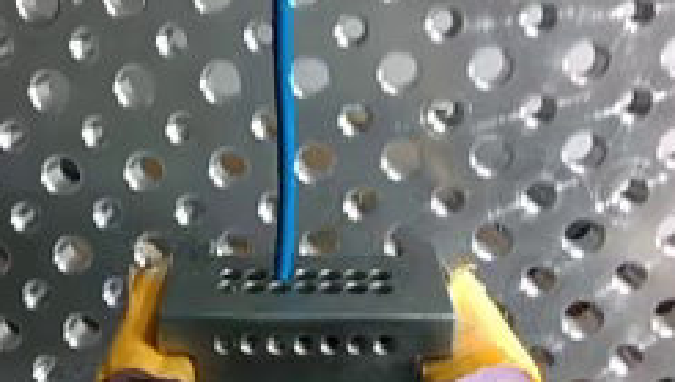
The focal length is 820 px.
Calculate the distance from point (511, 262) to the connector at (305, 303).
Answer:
The distance is about 8.6 cm.
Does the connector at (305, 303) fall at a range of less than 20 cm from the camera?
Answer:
Yes.
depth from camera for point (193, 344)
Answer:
Maybe 12.1 cm.
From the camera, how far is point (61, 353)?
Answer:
20.3 cm, roughly.
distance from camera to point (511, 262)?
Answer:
About 19.5 cm from the camera.
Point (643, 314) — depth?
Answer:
19.7 cm.
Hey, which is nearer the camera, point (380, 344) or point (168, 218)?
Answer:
It's point (380, 344).
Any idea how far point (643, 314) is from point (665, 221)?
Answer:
Around 2.3 cm, point to point.
